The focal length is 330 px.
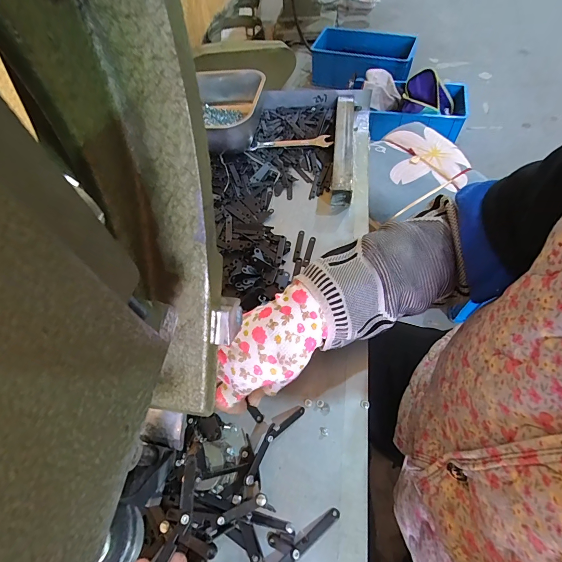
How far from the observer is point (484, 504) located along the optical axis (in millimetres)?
232

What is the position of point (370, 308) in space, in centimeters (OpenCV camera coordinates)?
(8.5, 2.6, 31.0)

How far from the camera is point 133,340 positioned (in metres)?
0.108

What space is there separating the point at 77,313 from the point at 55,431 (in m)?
0.028

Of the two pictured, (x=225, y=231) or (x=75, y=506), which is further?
(x=225, y=231)

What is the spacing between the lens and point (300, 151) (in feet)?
1.811

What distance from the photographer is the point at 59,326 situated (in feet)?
0.253

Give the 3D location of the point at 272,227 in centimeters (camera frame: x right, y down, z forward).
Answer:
(-1.2, -7.6, 46.5)

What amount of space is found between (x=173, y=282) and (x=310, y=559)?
0.896ft

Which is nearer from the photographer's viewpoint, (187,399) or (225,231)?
(187,399)

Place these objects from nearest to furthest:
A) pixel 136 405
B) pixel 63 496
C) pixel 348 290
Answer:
pixel 63 496, pixel 136 405, pixel 348 290

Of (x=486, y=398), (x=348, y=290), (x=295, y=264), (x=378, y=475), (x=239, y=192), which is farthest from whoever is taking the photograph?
(x=378, y=475)

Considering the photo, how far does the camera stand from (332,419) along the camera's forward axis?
332mm

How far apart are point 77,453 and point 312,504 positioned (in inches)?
10.84

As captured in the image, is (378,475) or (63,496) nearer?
(63,496)

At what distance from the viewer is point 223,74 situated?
59.8cm

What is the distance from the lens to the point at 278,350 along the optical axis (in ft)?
0.929

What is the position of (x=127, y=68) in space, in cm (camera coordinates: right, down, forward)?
(-5.4, -7.5, 11.5)

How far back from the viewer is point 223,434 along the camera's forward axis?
13.04 inches

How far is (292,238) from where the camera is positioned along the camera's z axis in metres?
0.460

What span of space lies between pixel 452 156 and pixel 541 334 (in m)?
0.839

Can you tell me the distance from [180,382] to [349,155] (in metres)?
0.433

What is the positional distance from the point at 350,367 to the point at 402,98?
1.628m
